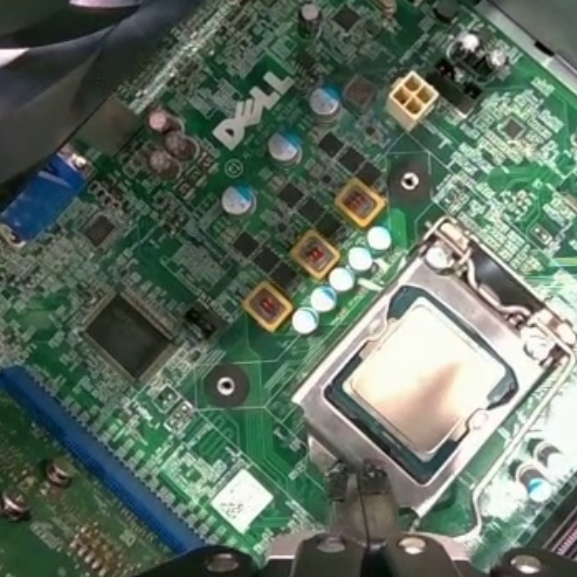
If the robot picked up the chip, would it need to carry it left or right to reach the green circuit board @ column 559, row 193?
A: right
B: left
A: right
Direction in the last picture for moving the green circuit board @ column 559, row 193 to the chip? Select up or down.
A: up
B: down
B: down
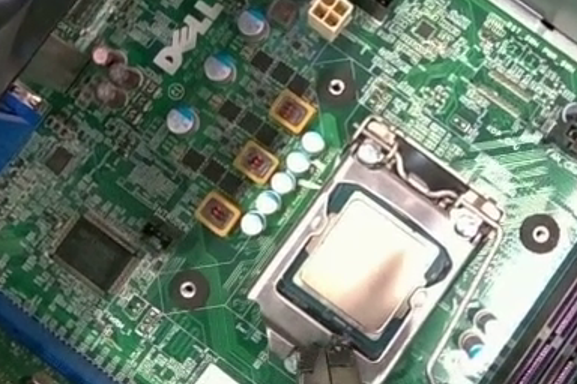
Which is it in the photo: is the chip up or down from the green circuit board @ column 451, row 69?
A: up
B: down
B: down
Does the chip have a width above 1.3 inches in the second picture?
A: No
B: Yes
A: No
